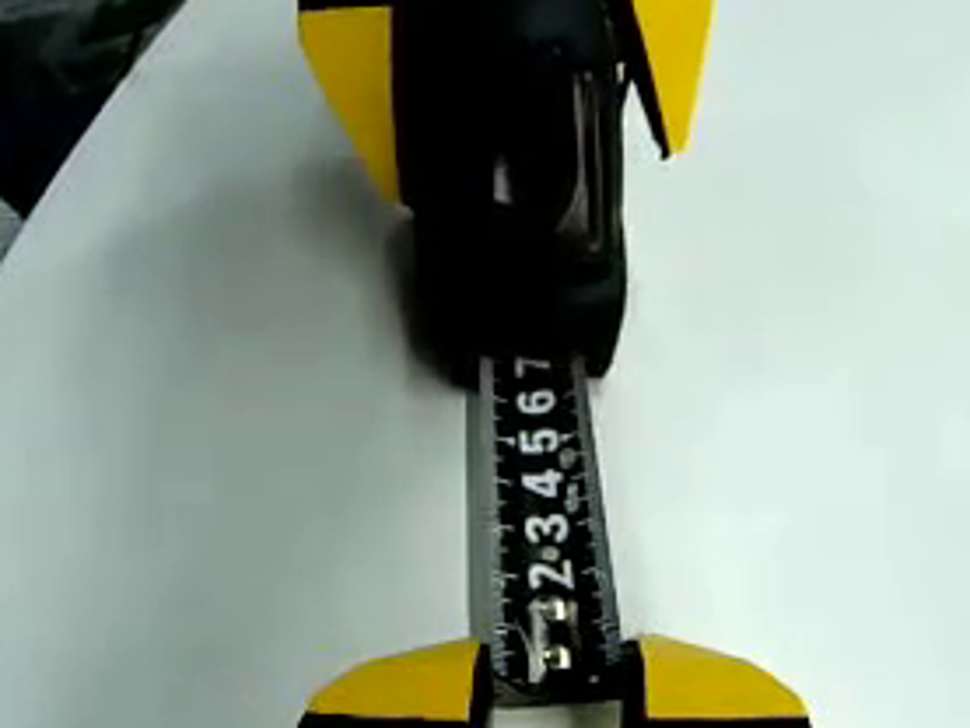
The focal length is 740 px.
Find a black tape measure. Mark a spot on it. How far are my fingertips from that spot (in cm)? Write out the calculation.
Where the fingertips would meet: at (577, 616), depth ≈ 12.5 cm
Black tape measure: at (555, 610), depth ≈ 12.3 cm
Forward = object depth - fingertip depth = 12.3 - 12.5 = -0.2 cm
Right of the fingertips ≈ -0.4 cm
Down from the fingertips ≈ -0.2 cm
Total distance = √(forward² + right² + down²) = √((-0.2)² + (-0.4)² + (-0.2)²) = 0.5 cm
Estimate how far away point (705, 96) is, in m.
0.257
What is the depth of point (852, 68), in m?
0.267
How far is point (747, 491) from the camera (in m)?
0.151
